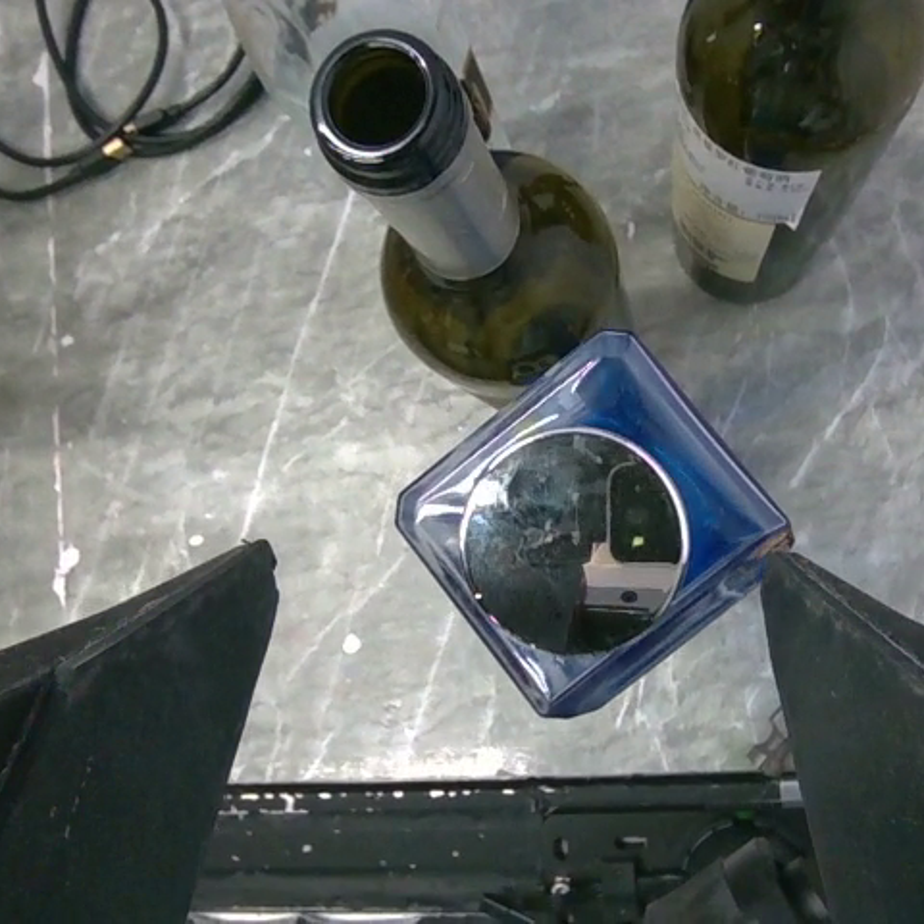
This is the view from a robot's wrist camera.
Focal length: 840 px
To bring the uncorked dark green wine bottle near (799, 68) to the blue bottle near (590, 524), should the robot move it toward the left or the right side of the image?
Answer: Left.
If the robot picked up the blue bottle near (590, 524) and set it down at the uncorked dark green wine bottle near (799, 68), would the object move farther from the camera or closer to the camera?
Answer: Farther.
In this photo, which way must the blue bottle near (590, 524) travel vertically to reach the uncorked dark green wine bottle near (799, 68): up or down?
Answer: Up.
